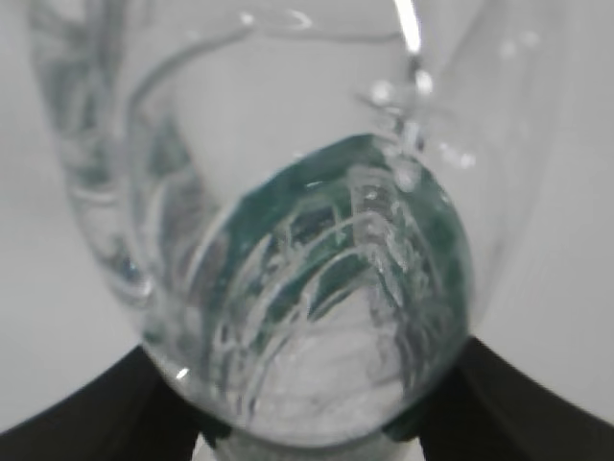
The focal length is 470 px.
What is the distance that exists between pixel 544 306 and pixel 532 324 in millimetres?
14

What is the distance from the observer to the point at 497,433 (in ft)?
0.217

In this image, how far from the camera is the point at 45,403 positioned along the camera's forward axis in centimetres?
30.1

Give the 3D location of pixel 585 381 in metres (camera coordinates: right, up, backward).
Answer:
(0.184, -0.112, -0.316)

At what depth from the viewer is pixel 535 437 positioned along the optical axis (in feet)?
0.207

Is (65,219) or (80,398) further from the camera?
(65,219)

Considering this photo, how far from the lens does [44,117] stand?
233mm

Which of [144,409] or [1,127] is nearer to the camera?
[144,409]

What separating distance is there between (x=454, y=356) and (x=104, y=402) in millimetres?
61

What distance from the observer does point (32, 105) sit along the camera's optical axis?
223 mm

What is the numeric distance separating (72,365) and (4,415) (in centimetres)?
4.4

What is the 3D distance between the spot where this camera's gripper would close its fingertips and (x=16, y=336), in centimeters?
22.1

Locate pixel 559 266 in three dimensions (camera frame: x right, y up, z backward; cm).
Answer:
(16.5, -3.5, -31.2)

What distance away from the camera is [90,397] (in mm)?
74

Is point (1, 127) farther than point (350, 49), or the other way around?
point (350, 49)

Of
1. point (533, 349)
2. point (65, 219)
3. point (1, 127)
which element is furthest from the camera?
point (533, 349)

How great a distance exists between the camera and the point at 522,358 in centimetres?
32.0

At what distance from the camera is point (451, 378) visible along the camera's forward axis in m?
0.086

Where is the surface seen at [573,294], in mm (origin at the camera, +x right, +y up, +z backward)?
(174, -53, -312)

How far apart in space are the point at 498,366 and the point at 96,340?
294 millimetres

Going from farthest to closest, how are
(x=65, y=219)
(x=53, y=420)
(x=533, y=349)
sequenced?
(x=533, y=349) > (x=65, y=219) > (x=53, y=420)

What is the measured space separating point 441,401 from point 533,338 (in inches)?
10.38

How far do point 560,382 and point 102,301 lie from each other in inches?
12.12

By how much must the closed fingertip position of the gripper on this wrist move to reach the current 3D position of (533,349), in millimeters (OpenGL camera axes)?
(152, -66, -197)

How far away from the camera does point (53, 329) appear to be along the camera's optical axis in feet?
0.929

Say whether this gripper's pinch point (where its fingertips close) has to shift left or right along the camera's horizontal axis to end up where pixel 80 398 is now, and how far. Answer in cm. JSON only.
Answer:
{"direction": "left", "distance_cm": 3.4}

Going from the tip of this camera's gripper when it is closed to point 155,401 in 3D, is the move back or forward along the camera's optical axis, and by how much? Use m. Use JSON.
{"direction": "back", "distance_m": 0.046}
